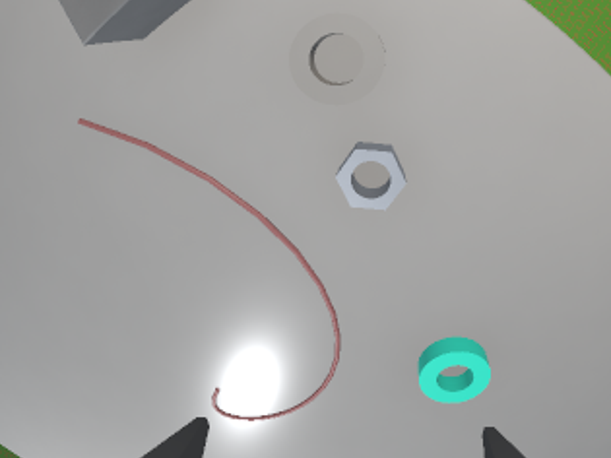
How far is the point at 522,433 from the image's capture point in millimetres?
362

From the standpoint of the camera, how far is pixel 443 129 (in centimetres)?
25.8

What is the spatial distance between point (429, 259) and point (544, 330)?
0.410 feet

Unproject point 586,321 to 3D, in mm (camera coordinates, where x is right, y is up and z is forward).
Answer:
(236, -74, 294)

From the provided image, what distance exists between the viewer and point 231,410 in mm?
406

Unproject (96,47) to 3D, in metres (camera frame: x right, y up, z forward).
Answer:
(-0.159, 0.136, 0.272)

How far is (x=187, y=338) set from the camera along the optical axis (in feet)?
1.219

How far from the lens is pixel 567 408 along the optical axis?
33.8 centimetres

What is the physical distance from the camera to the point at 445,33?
0.233 metres

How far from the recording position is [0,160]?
326 mm

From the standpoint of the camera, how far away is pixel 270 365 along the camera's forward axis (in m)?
0.368

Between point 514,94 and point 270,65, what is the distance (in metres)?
0.157
